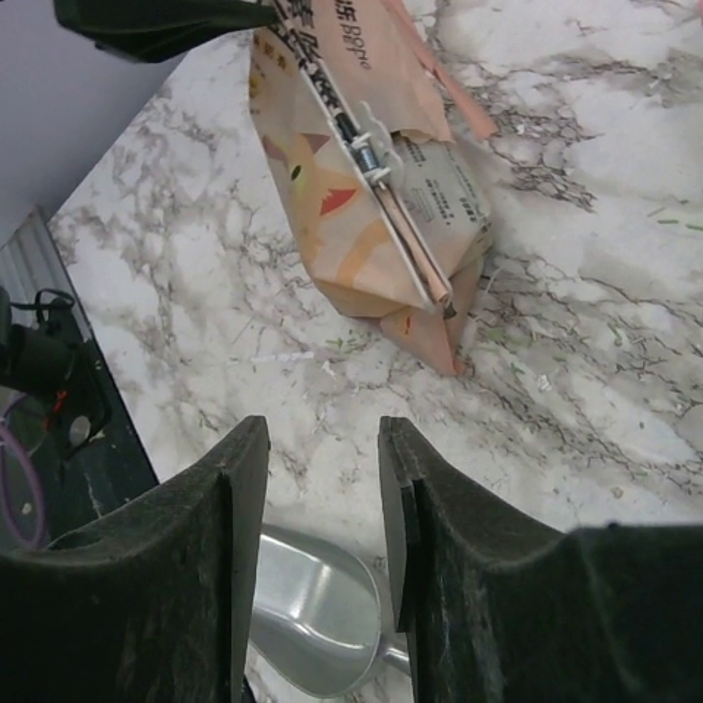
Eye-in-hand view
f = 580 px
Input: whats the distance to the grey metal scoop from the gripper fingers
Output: 268mm
